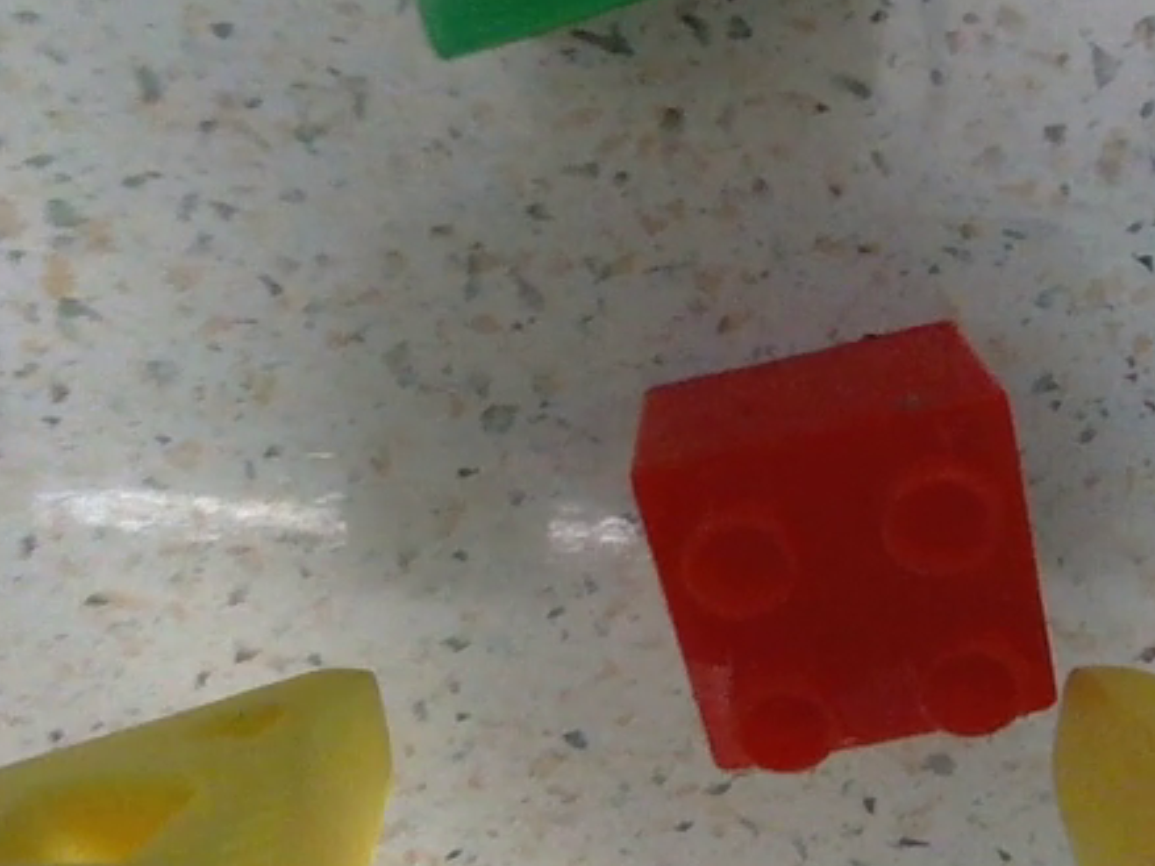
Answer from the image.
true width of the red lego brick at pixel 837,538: 3.1 cm
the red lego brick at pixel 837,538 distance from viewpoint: 8.4 cm
